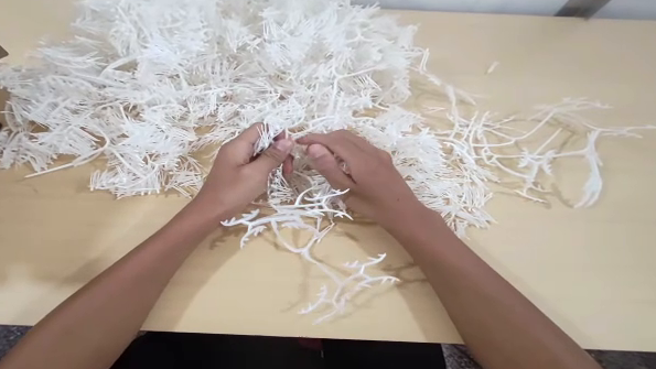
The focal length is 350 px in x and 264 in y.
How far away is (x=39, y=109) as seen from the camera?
0.32 m

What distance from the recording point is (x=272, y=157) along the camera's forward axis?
32.0 cm

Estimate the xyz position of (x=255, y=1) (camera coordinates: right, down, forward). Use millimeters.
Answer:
(-80, -266, 375)

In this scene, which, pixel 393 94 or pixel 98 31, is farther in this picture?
pixel 393 94

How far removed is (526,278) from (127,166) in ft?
1.39

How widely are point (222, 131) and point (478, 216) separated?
12.14 inches

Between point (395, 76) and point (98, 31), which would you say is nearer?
point (98, 31)

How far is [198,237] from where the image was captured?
29.5 cm

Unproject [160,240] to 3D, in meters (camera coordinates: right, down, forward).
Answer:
(-0.143, 0.064, 0.280)

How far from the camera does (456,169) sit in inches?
16.63

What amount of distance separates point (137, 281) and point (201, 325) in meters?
0.08

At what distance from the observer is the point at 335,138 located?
1.062 ft

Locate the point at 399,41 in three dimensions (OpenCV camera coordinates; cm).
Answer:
(7.7, -20.9, 40.3)

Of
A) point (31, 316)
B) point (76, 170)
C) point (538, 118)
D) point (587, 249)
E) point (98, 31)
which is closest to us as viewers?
point (31, 316)

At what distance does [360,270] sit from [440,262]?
0.239 feet

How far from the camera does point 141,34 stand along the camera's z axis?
0.30 metres

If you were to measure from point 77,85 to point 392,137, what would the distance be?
0.33m

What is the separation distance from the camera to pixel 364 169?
31.9 centimetres

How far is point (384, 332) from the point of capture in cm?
33.1

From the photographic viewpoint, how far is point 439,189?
40.5 centimetres

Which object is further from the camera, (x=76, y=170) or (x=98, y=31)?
(x=76, y=170)

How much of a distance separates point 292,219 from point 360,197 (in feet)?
0.23

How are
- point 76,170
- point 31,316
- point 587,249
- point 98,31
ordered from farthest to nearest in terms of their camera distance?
point 587,249 > point 76,170 > point 98,31 > point 31,316
